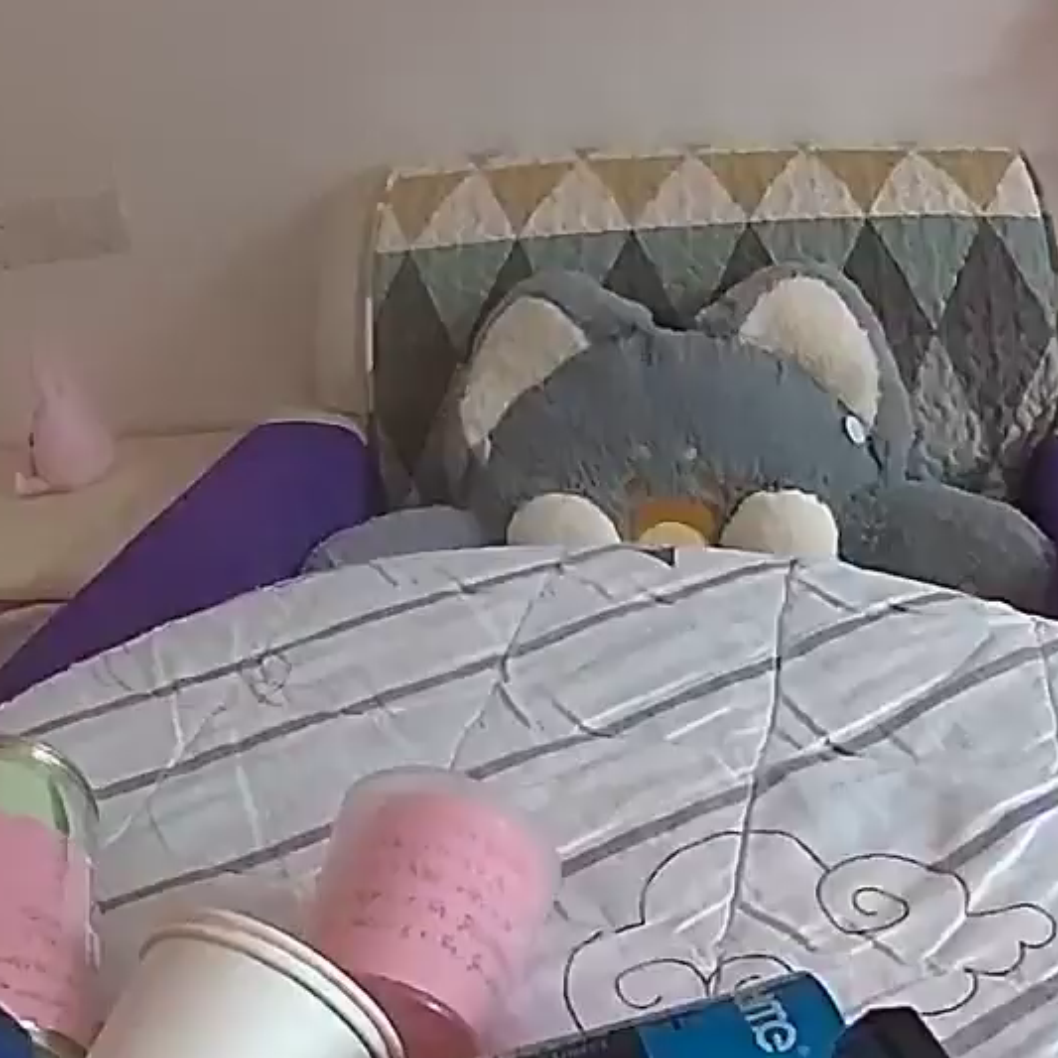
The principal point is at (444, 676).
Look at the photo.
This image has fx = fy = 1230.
Express the location of the pink cup relative to the camera as a 3D vector in cm, with the axes being x right, y down, z forward. (0.2, 4.9, 30.9)
